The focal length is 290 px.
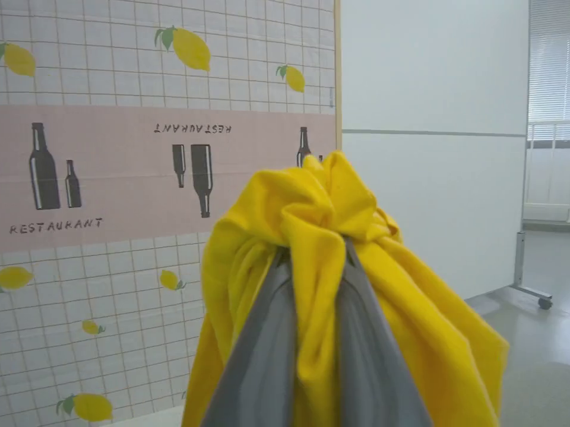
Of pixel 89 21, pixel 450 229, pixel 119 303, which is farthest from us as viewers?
pixel 450 229

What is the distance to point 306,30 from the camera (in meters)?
0.748

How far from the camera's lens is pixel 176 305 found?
2.554ft

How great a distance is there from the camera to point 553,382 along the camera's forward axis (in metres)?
0.544

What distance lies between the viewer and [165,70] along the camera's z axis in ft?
2.218

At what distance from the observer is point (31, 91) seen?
0.610 metres

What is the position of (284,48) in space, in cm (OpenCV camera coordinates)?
(-0.1, -43.2, 74.2)

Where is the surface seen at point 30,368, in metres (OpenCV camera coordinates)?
(-0.606, 0.371, 0.708)

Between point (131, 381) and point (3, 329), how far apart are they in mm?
314

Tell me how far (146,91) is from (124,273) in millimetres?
437

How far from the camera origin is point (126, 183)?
0.696 m

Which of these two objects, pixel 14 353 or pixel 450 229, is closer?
pixel 14 353

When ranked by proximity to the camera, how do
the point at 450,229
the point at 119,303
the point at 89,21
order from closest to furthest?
the point at 89,21
the point at 119,303
the point at 450,229

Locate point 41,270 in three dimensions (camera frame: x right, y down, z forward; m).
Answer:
(-0.552, 0.128, 0.679)

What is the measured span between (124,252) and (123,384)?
1.164 ft

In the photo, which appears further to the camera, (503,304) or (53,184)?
(503,304)

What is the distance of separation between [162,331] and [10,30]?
2.455 feet

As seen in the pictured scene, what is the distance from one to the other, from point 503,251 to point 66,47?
180.5 centimetres

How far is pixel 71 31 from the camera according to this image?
60.8 cm

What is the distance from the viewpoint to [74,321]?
0.717 meters

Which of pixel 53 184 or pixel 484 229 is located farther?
pixel 484 229

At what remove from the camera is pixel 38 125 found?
0.626 m

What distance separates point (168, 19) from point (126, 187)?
1.303 ft
